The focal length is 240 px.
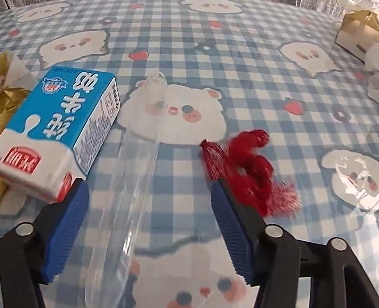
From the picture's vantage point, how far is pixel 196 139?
0.671 ft

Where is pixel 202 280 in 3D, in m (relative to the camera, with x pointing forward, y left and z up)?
(0.143, -0.011, -0.084)

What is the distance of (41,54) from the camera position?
25.7 centimetres

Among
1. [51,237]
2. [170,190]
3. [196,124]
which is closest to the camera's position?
[51,237]

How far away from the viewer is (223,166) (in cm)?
17.3

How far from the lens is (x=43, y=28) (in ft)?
0.98

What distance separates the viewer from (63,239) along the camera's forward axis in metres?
0.07

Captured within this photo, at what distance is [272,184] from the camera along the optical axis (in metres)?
0.16

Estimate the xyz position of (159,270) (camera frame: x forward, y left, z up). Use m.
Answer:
(0.144, 0.017, -0.078)

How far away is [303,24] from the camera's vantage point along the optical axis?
37.5 cm

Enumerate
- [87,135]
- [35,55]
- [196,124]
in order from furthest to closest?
[35,55] → [196,124] → [87,135]

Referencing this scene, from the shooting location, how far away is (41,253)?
0.06 m

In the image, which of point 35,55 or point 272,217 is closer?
point 272,217

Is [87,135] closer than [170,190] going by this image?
Yes

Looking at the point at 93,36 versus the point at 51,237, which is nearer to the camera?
the point at 51,237

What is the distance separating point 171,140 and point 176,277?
4.39 inches

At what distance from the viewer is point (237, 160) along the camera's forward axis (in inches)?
6.61

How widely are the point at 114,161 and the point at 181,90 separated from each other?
0.10m

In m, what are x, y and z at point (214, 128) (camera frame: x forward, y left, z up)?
(0.213, -0.022, 0.023)

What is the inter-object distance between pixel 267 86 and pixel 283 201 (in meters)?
0.14

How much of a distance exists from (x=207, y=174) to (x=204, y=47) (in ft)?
0.60

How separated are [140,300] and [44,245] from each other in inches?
3.68

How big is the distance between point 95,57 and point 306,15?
0.44 metres
